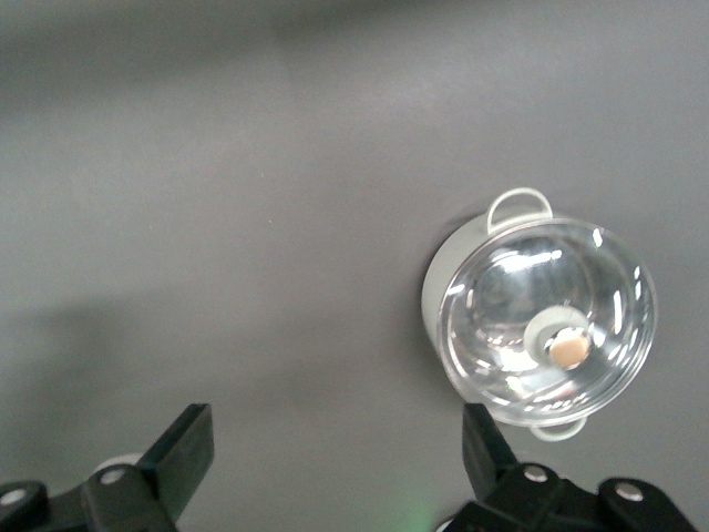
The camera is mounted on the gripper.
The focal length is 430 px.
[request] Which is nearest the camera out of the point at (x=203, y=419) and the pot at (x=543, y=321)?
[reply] the point at (x=203, y=419)
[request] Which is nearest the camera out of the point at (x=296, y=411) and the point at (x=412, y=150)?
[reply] the point at (x=412, y=150)
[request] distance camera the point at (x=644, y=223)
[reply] 0.574 metres
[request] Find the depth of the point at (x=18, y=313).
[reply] 0.611 metres
